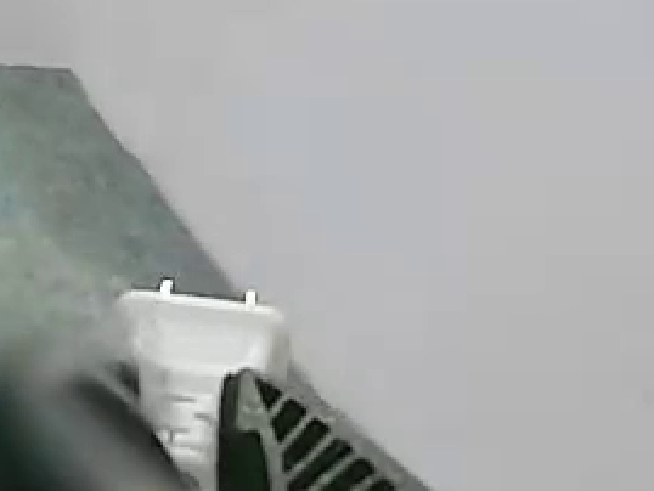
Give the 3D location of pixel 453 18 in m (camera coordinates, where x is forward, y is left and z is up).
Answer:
(0.612, -0.071, 0.127)

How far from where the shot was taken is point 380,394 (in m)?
0.658

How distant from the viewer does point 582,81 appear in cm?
56.2

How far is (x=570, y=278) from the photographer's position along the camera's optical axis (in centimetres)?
57.3

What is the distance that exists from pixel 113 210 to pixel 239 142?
96mm

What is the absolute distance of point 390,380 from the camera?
65.3 cm

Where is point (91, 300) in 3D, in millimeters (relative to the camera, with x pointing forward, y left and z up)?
(641, 139, -32)

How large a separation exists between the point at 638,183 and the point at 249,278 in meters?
0.277

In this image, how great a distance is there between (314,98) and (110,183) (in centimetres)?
16.3

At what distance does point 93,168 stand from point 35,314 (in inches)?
6.69

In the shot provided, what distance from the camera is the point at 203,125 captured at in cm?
75.4

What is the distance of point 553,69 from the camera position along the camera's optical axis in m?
0.573

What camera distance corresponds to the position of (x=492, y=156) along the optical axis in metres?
0.600

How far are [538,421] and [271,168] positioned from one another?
237 mm

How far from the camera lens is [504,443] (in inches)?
23.77

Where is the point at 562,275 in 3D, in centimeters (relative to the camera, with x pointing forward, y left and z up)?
(57.5, -12.1, -1.5)

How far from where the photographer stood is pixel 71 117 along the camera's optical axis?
2.595 feet
